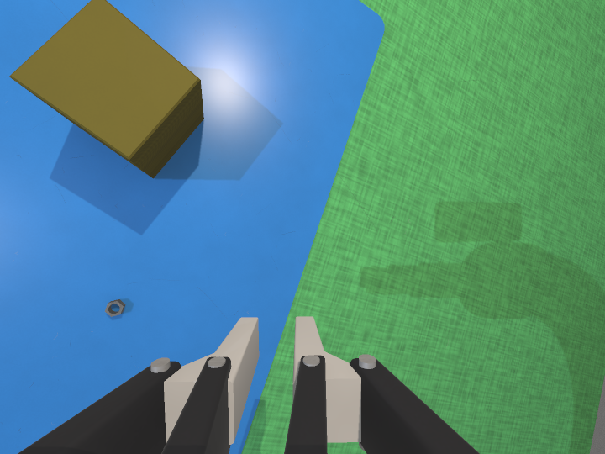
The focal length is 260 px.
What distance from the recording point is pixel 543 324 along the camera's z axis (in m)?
0.33

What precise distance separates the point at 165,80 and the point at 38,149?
10.6 cm

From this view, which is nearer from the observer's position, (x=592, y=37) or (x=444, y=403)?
(x=444, y=403)

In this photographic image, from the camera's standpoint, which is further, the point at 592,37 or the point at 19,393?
the point at 592,37

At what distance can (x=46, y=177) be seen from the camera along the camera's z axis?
0.17 m

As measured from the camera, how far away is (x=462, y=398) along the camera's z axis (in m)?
0.29

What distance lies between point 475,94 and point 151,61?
0.32m

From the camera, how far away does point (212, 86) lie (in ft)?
0.67

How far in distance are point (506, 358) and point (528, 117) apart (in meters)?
0.29

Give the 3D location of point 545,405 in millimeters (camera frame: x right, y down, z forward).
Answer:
(310, 228, 334)

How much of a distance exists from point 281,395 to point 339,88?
0.900 feet

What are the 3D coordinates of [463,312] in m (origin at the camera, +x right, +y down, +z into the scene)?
(0.177, 0.094, 0.289)

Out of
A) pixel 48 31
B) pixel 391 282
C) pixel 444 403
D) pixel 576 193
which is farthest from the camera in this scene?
pixel 576 193

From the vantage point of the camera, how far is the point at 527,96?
0.32m

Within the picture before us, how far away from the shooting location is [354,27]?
243 millimetres

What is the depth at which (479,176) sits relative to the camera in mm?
296

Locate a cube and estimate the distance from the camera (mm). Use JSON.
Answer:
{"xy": [116, 86], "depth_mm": 133}

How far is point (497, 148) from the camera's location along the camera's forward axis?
0.30m

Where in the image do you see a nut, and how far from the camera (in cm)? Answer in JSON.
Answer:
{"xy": [114, 313], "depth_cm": 18.0}
